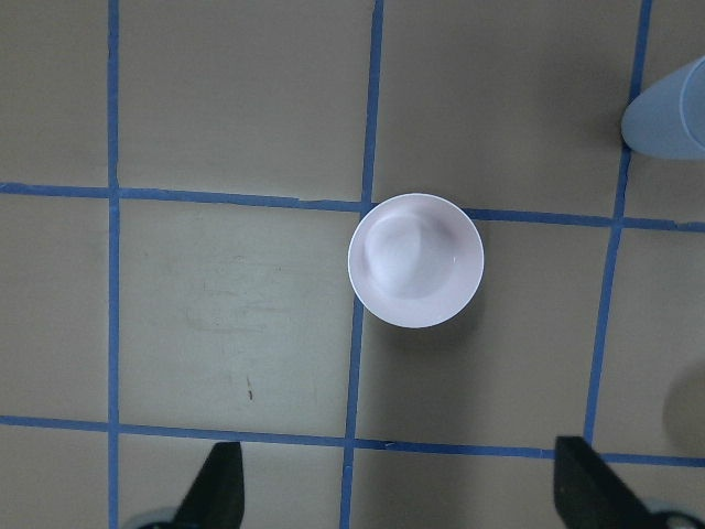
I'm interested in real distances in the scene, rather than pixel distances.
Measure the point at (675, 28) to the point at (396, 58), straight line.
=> 24.8 cm
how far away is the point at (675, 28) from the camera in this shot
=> 45.3 cm
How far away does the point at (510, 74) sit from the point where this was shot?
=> 46.3 cm
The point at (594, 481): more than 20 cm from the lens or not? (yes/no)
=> no
